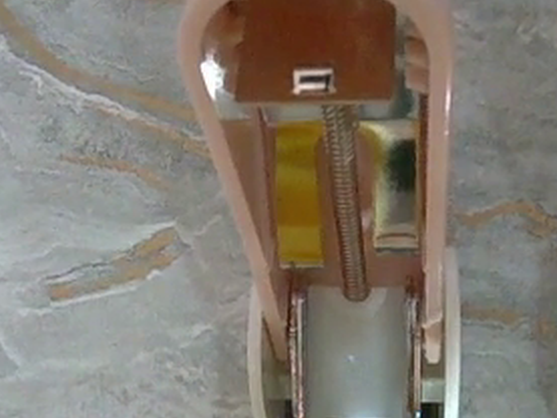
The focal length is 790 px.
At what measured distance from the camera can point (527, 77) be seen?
0.394 feet

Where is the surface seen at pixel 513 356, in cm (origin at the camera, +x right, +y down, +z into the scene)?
(3.7, 2.3, 11.9)

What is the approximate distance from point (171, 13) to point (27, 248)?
45 mm

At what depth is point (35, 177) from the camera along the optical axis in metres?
0.133

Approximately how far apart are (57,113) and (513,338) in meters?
0.082

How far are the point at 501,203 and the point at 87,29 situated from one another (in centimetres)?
7.3

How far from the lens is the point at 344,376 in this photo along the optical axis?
97 mm

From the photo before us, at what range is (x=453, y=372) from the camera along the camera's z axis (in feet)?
0.330

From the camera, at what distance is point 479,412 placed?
0.391 ft

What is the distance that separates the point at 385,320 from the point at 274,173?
0.093 feet

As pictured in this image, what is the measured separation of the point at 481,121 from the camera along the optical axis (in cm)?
12.1

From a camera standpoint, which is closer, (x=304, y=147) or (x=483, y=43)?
(x=304, y=147)

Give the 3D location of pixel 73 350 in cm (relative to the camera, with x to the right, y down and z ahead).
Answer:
(-3.3, 2.3, 13.1)

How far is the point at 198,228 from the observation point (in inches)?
5.04

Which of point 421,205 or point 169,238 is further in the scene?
point 169,238

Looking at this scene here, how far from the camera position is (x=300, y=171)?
78 millimetres

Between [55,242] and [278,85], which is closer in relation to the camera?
[278,85]

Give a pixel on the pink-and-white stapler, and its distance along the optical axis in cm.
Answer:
[322, 13], 6.0 cm
